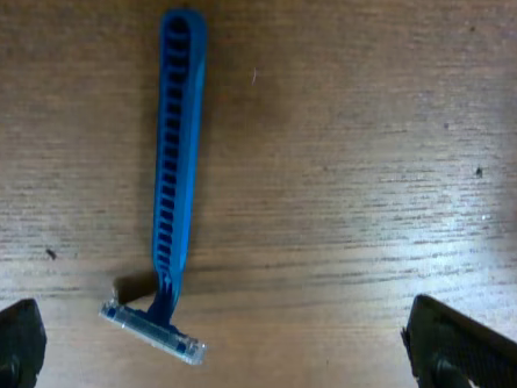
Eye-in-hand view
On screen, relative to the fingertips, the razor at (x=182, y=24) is higher.
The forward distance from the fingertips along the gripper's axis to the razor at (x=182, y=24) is 37 mm.
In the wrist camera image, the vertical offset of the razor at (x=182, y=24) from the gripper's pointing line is 66 mm up.
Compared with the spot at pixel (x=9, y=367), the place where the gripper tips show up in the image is higher.
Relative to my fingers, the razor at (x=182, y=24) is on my left.
